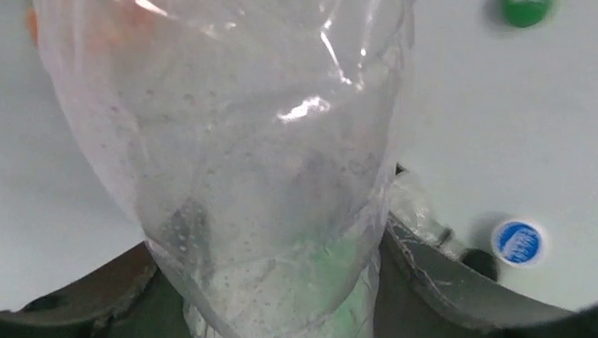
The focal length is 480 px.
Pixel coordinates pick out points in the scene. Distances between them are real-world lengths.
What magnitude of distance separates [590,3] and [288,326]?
29.0 centimetres

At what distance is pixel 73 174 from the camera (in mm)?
461

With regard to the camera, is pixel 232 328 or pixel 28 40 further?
pixel 28 40

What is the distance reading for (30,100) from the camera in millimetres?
488

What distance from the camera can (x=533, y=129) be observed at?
0.292 meters

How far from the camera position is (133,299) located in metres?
0.081

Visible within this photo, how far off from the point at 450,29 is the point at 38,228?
1.422ft

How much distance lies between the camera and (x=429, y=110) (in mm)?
318

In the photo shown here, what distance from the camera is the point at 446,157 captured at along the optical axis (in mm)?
314

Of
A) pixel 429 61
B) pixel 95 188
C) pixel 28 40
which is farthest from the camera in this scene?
pixel 28 40

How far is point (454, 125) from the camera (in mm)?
311

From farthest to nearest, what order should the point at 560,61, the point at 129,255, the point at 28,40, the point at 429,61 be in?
the point at 28,40 → the point at 429,61 → the point at 560,61 → the point at 129,255

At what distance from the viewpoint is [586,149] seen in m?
0.280

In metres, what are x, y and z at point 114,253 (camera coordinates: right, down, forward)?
(-0.170, 0.077, 0.440)

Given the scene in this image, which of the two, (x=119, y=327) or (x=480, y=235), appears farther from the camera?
(x=480, y=235)

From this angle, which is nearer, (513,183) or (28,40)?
(513,183)

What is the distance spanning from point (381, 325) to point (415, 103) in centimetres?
22.4

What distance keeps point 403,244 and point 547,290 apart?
0.753 ft

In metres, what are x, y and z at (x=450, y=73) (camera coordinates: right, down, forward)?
(0.100, -0.063, 0.312)

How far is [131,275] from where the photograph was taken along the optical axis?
0.090 m

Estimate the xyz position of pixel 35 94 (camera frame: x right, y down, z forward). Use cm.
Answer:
(-27.1, -7.7, 48.4)
